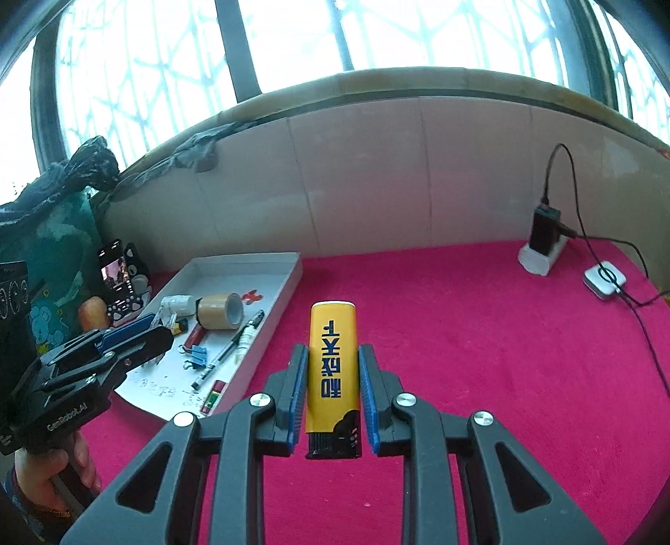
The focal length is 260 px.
<question>If I'm looking through this camera, how far away is the tray at pixel <289, 281>? No need to be exact.</question>
<answer>Approximately 36 cm.</answer>
<question>Is pixel <356, 236> less than 100 cm away from where the picture was taken?</question>
<answer>Yes.</answer>
<question>Which lies at a shorter distance from the camera: the yellow lighter at pixel <333, 369> or the phone stand at pixel <119, 278>?</question>
<answer>The yellow lighter.</answer>
<question>Which is closer: pixel <331, 337>, pixel <216, 118>?</question>
<answer>Pixel <331, 337>.</answer>
<question>Which sits closer to the camera, pixel <278, 440> or pixel <506, 278>, in this frame?</question>
<answer>Pixel <278, 440>.</answer>
<question>camera to pixel <334, 248> distance pls
No need to be exact.</question>
<answer>Approximately 45 cm.</answer>
